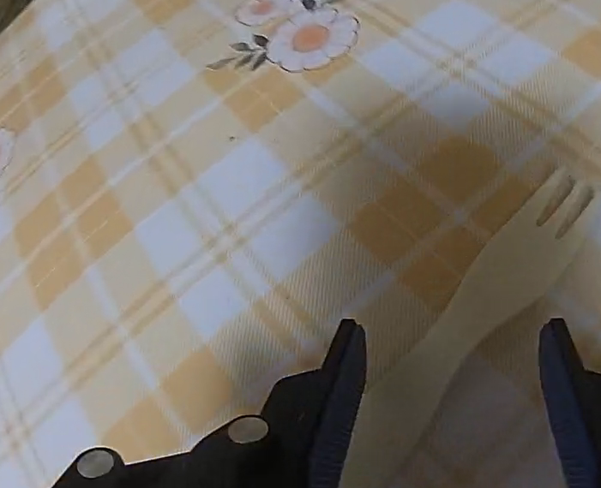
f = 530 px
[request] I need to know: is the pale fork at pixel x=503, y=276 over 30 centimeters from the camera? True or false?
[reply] False
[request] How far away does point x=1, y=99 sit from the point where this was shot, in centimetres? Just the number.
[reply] 25.8
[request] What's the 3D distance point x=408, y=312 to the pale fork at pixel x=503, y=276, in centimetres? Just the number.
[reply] 2.9
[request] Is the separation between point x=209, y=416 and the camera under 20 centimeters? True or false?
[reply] True
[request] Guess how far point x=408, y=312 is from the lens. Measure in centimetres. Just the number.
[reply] 14.3
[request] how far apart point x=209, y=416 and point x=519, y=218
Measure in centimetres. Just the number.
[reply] 10.8
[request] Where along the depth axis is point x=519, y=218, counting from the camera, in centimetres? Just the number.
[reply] 14.6
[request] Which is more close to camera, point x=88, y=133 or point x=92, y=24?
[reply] point x=88, y=133
